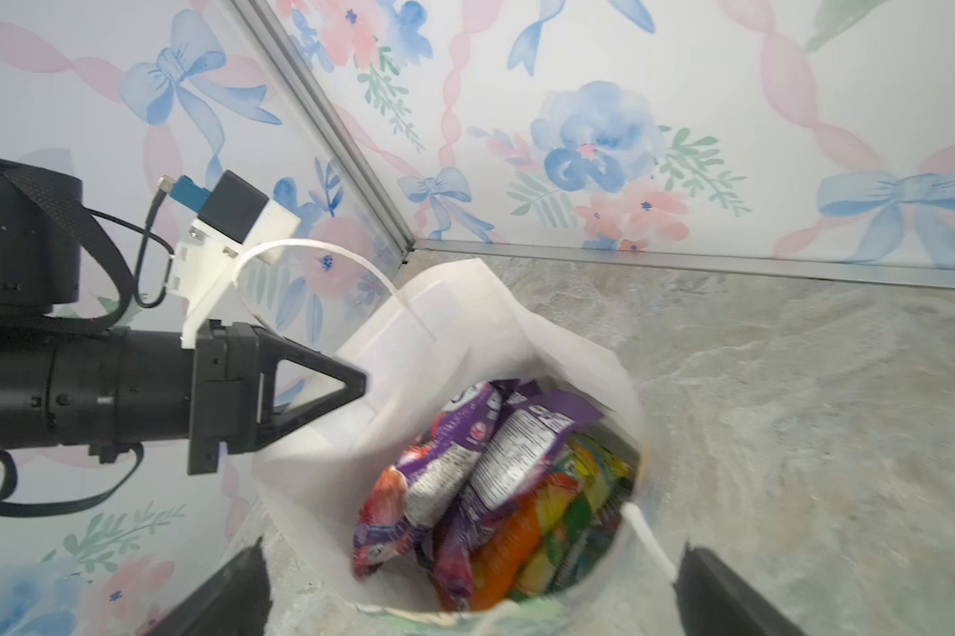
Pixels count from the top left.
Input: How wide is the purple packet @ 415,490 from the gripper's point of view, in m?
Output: That'd be about 0.046 m.
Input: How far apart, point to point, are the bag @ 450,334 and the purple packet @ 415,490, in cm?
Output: Approximately 10.6 cm.
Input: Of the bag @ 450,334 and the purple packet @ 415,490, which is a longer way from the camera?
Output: The bag sits farther back.
